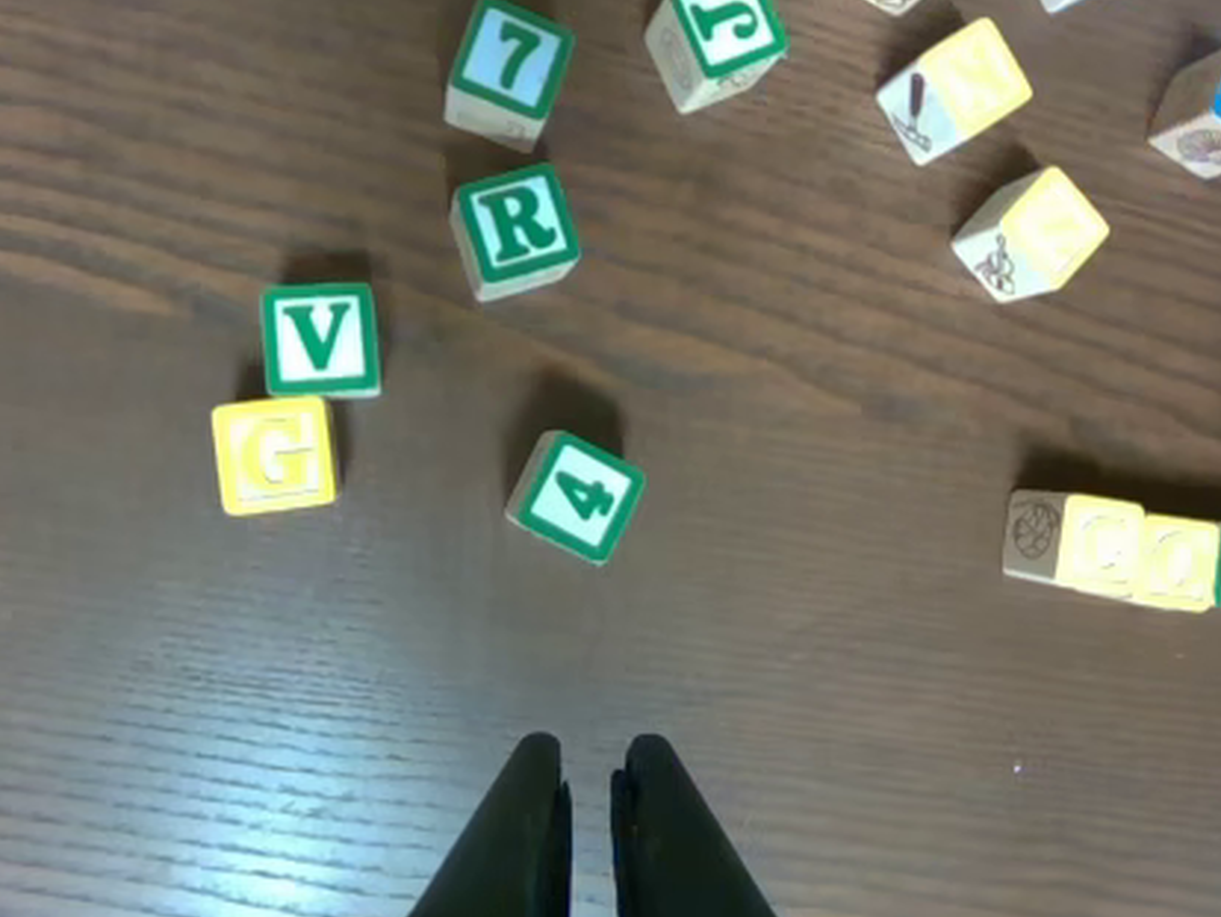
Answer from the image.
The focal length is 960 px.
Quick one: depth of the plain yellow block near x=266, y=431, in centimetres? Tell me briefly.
The camera sees the plain yellow block near x=266, y=431 at a depth of 26.3 centimetres.
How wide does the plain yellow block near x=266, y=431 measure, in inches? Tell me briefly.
The width of the plain yellow block near x=266, y=431 is 1.2 inches.
